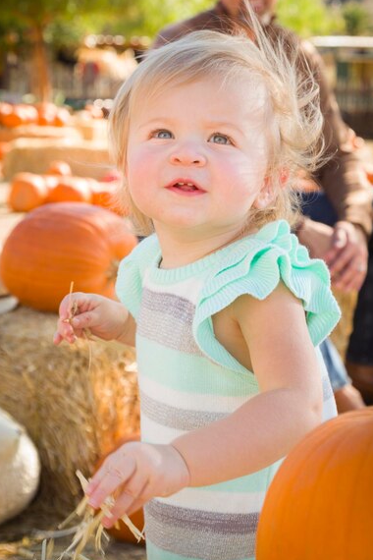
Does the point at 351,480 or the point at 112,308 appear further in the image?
the point at 112,308

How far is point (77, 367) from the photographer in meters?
3.14

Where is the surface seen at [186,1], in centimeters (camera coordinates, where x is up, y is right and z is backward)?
(781, -1, -2536)

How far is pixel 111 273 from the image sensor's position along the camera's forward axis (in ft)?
11.2

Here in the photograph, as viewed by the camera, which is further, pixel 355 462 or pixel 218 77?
pixel 218 77

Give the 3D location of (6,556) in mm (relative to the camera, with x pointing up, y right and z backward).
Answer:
(-802, -523, -2617)

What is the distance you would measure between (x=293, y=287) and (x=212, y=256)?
8.1 inches

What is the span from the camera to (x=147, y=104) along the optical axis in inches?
62.4

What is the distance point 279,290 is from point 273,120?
328 millimetres

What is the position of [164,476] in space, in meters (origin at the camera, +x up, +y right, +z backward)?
(-0.25, -0.03, -1.16)

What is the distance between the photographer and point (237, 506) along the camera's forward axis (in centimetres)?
165

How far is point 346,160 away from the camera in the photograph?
3432 mm

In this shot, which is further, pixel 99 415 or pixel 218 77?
pixel 99 415

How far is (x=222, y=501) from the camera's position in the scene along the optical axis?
5.39 feet

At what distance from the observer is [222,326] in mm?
1534

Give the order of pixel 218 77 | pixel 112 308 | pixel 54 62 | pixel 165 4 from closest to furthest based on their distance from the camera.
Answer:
pixel 218 77, pixel 112 308, pixel 165 4, pixel 54 62

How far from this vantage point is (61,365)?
3145 mm

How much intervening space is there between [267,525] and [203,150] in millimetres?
608

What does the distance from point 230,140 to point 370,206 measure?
1.93 m

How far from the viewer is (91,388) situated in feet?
10.3

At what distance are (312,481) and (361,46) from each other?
26.4 metres

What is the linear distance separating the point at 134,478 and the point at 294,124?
0.82m

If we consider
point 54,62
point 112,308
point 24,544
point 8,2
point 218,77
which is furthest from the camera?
point 54,62
